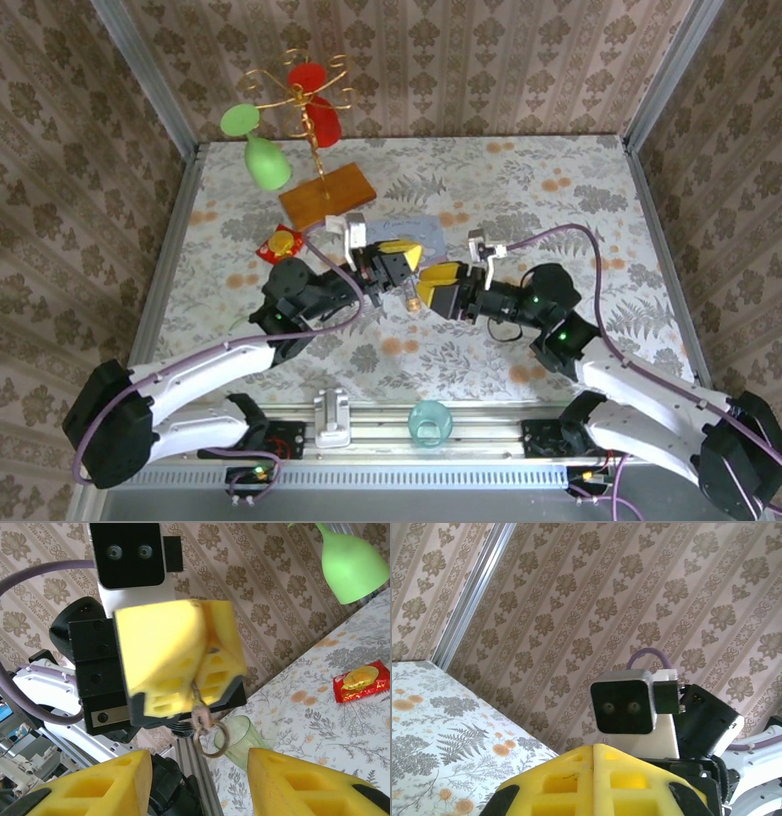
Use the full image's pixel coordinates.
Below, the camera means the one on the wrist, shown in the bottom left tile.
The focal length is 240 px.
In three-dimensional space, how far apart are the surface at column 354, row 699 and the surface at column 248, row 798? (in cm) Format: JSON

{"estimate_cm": 26.7}

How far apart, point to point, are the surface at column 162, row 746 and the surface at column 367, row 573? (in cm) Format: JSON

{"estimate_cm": 69.0}

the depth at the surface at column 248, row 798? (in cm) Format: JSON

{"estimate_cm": 42.1}

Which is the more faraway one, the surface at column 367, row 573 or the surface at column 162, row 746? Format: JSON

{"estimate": "surface at column 162, row 746"}

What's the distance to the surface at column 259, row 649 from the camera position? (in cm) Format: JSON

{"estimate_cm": 75.7}

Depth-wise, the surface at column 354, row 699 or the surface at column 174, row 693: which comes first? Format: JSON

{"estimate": "surface at column 174, row 693"}

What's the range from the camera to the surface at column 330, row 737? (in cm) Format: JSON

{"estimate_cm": 41.4}

